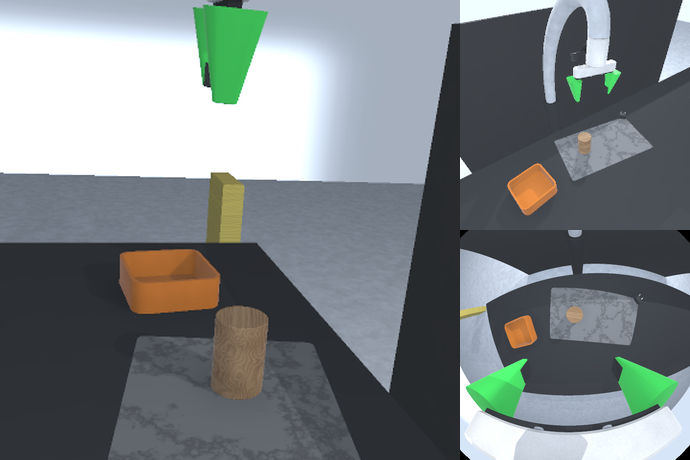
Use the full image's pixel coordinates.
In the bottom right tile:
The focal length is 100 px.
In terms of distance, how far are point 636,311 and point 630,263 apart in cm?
83.2

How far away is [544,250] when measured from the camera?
41.9 centimetres

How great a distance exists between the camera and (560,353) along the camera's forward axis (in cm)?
43.1

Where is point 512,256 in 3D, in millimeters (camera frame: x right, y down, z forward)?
(-435, -630, 364)

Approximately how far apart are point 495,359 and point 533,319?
155.2 cm

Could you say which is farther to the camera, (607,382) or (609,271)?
(609,271)

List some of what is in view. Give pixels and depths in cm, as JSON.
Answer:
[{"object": "charger", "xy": [637, 299], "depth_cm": 29.9}, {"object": "cylinder", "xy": [574, 314], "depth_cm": 28.8}, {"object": "tray", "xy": [521, 332], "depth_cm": 39.6}]

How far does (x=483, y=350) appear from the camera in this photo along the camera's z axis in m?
1.240

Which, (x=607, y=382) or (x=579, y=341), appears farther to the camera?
(x=607, y=382)

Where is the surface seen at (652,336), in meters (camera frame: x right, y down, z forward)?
(0.391, -0.044, 0.376)

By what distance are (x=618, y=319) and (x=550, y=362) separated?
368mm

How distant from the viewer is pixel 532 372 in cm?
48.5

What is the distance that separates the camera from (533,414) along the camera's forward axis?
192.8 centimetres

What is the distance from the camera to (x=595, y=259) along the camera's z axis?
651 millimetres

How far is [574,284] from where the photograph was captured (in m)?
0.318

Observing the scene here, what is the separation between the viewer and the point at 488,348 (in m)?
1.208

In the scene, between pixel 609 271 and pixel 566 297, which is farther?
pixel 609 271

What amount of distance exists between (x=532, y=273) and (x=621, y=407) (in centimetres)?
276.4
